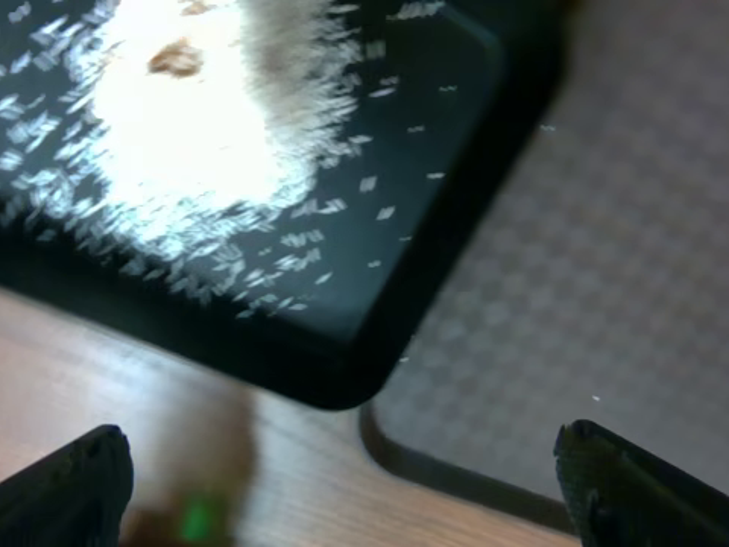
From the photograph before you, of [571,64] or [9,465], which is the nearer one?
[571,64]

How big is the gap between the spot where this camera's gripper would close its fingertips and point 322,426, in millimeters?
184

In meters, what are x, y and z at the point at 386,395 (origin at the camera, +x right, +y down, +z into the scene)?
(0.012, 0.066, 0.268)

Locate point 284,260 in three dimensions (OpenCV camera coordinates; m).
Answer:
(-0.038, -0.006, 0.234)

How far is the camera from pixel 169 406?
254 millimetres

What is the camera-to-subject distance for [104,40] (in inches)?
7.48

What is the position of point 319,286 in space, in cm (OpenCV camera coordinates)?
(-2.2, 0.6, 24.1)

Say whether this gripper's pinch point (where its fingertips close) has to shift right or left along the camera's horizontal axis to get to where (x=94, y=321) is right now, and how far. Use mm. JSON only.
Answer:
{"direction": "left", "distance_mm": 106}

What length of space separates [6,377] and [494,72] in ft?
0.90

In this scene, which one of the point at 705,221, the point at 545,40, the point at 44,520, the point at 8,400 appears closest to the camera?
the point at 44,520

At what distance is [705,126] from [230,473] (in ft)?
0.99

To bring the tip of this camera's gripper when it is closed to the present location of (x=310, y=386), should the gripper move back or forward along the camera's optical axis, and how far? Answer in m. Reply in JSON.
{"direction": "forward", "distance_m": 0.132}

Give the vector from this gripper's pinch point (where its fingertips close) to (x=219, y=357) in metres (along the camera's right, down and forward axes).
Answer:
(-0.058, 0.003, 0.119)

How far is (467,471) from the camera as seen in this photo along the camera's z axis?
29.3 centimetres

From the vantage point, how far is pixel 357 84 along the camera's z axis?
212 millimetres

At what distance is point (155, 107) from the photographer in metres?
0.20

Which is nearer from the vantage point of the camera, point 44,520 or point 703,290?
point 44,520

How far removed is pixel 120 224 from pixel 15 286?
0.159 ft

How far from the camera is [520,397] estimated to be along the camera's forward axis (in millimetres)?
280

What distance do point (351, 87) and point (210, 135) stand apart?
0.209 ft

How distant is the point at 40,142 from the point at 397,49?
0.511 feet

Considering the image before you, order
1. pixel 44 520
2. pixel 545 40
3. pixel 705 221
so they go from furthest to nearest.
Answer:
pixel 705 221 > pixel 545 40 > pixel 44 520

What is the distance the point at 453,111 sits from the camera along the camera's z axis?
22.2 centimetres

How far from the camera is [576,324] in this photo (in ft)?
0.88

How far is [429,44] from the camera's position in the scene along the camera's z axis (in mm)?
211

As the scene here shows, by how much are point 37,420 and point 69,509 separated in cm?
21.3

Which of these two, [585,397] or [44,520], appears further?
[585,397]
